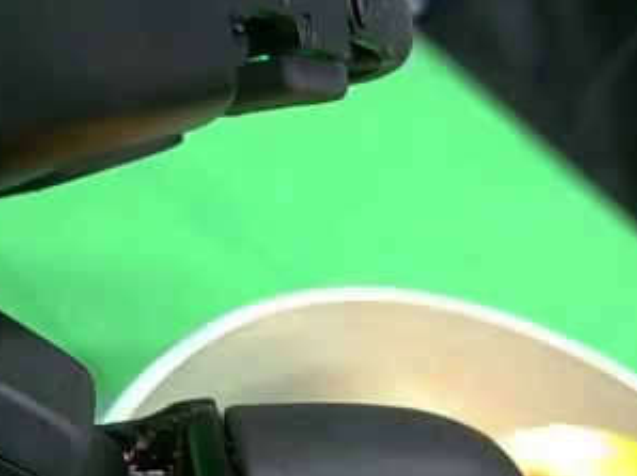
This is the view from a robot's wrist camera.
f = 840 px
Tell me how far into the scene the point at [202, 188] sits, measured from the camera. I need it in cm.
approximately 36.0 cm
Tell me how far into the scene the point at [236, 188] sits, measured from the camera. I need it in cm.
approximately 37.2 cm
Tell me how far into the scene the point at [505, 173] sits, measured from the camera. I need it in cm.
approximately 53.0 cm
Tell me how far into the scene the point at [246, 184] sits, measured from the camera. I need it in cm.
approximately 37.8 cm
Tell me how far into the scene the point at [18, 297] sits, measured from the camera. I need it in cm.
approximately 26.0 cm
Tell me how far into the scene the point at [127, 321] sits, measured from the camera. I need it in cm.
approximately 27.4 cm
